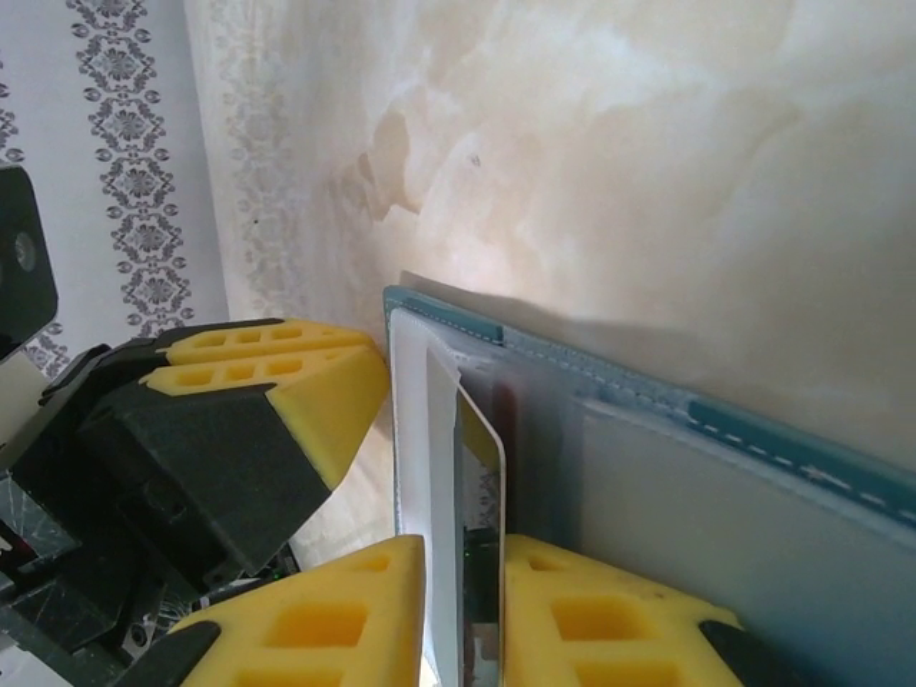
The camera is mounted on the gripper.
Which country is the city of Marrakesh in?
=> Marrakesh is in Morocco.
Gripper pointing at the upright credit card seen at (475, 471) with under 2 cm of offset from its axis? Return a boolean.
=> True
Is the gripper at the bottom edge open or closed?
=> It is nearly closed, with a thin, flat item between its fingers.
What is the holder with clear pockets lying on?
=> It is lying on a beige, marbled-looking surface.
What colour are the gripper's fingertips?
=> Yellow
